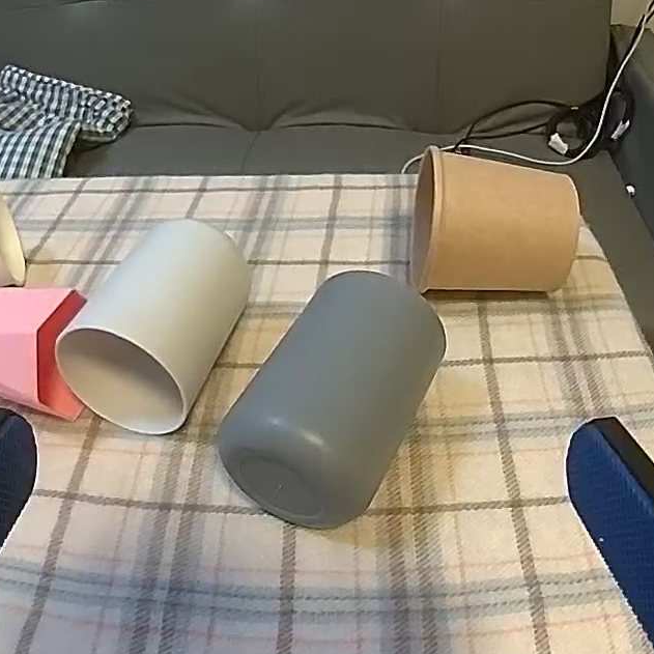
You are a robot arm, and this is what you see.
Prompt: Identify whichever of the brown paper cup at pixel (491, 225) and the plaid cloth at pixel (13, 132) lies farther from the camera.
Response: plaid cloth

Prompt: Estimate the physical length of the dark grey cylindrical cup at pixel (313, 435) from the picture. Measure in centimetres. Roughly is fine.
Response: 12

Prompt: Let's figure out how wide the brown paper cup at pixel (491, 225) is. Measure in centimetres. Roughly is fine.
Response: 8

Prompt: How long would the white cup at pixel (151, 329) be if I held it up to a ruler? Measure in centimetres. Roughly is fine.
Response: 12

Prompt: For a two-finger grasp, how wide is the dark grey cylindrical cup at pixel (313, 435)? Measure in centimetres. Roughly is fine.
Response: 7

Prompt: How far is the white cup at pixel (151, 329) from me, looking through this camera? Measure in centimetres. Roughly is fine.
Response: 28

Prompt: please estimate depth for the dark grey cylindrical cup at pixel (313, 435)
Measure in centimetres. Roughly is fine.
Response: 23

